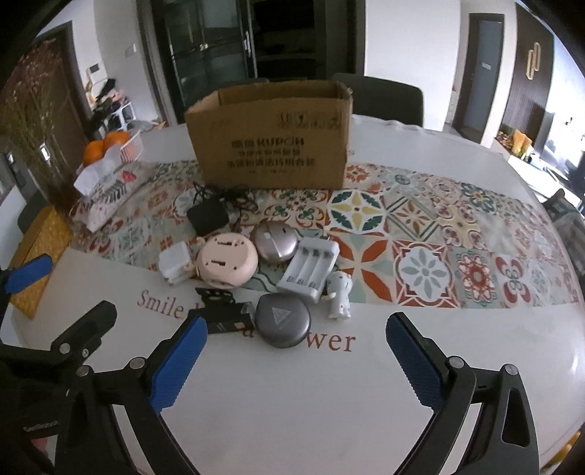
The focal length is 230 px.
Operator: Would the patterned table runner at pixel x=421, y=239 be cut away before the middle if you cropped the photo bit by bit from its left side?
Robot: No.
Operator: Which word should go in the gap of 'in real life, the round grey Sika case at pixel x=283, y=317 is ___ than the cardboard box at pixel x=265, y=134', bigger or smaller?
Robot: Smaller.
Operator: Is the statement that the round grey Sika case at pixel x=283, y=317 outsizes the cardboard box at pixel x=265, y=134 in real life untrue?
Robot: Yes.
